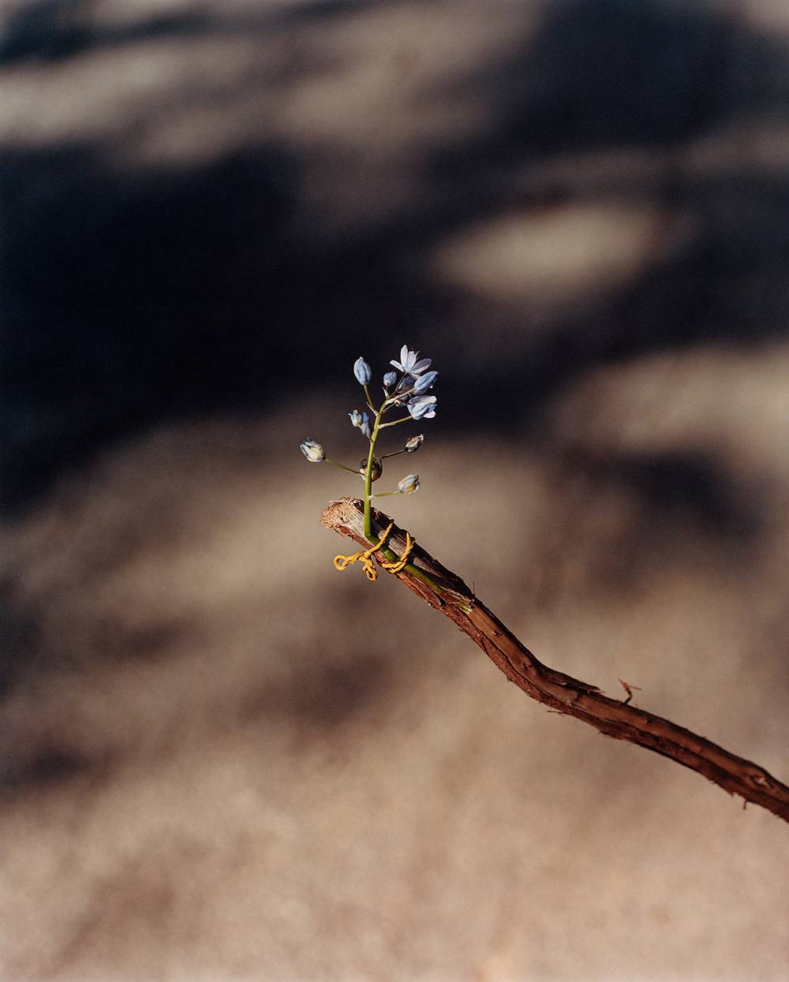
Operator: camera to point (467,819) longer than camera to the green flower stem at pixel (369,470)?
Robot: Yes.
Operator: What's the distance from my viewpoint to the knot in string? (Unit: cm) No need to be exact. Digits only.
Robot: 69
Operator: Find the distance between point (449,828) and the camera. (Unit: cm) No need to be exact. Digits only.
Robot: 91
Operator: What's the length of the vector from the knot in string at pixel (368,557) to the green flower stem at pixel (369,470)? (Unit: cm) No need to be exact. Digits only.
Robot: 5
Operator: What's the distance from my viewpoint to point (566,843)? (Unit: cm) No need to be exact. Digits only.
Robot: 90
